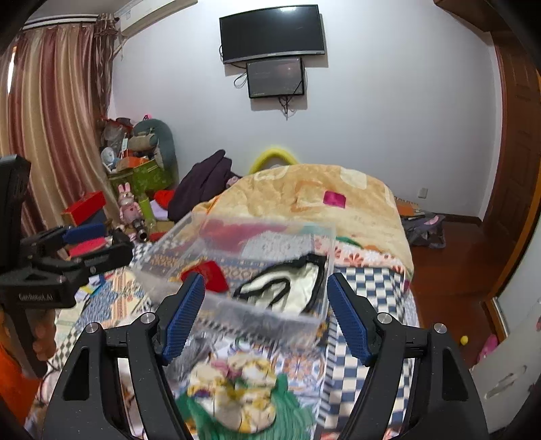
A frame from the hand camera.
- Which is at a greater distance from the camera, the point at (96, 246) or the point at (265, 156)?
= point at (265, 156)
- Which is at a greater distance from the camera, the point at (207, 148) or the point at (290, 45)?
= point at (207, 148)
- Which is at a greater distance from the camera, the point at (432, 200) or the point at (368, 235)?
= point at (432, 200)
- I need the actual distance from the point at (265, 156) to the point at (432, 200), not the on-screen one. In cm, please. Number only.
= 151.4
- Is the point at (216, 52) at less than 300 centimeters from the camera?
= yes
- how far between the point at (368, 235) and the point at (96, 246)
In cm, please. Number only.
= 110.6
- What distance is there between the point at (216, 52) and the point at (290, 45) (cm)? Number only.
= 57.6
